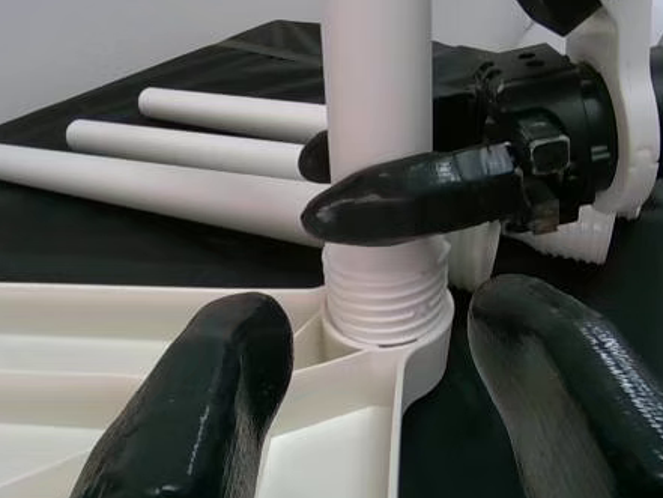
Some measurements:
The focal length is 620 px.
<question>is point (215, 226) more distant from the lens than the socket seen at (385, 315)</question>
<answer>yes</answer>
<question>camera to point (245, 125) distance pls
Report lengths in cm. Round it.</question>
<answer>about 43cm</answer>
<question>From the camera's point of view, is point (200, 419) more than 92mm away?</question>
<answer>no</answer>
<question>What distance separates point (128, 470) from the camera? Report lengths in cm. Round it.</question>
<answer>about 6cm</answer>
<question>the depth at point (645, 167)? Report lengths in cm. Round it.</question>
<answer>about 20cm</answer>
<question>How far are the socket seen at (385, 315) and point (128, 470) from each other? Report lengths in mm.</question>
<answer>about 165mm</answer>
